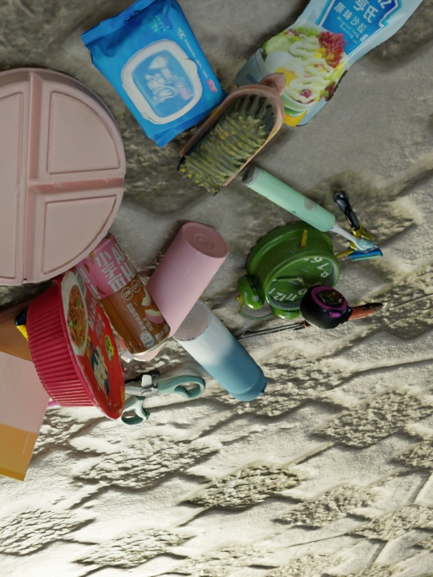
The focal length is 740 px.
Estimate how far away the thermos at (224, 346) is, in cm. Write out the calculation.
Opposite edges: (186, 316), (257, 397)
Physical size across the line of sight ≈ 15.5 cm
Apparent size = √((257 - 186)² + (397 - 316)²) = 108 px
Distance = focal length × physical size / apparent size = 740 × 15.5 / 108 = 106.2 cm
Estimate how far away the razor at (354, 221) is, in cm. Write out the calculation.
Opposite edges: (335, 192), (374, 258)
Physical size across the line of sight ≈ 9.9 cm
Apparent size = √((374 - 335)² + (258 - 192)²) = 77 px
Distance = focal length × physical size / apparent size = 740 × 9.9 / 77 = 95.1 cm
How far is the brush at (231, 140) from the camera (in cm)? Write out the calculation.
Opposite edges: (284, 75), (189, 179)
Physical size across the line of sight ≈ 14.2 cm
Apparent size = √((284 - 189)² + (179 - 75)²) = 141 px
Distance = focal length × physical size / apparent size = 740 × 14.2 / 141 = 74.5 cm
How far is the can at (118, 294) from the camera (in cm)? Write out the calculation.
Opposite edges: (97, 244), (158, 347)
Physical size across the line of sight ≈ 14.0 cm
Apparent size = √((158 - 97)² + (347 - 244)²) = 120 px
Distance = focal length × physical size / apparent size = 740 × 14.0 / 120 = 86.3 cm
